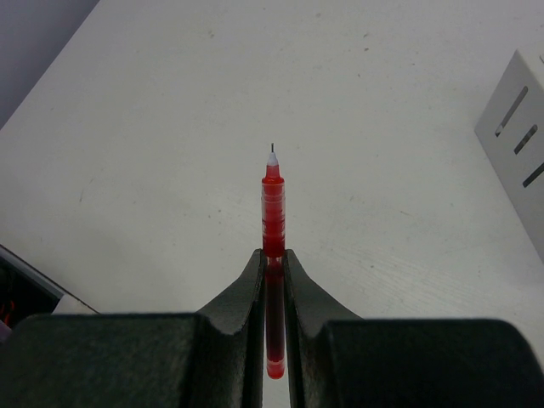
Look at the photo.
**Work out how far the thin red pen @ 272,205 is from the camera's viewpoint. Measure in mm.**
133

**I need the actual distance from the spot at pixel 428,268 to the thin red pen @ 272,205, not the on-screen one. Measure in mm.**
289

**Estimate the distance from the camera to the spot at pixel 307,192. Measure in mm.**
424

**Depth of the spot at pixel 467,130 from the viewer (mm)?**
404

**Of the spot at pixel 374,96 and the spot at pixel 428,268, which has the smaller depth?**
spot at pixel 428,268

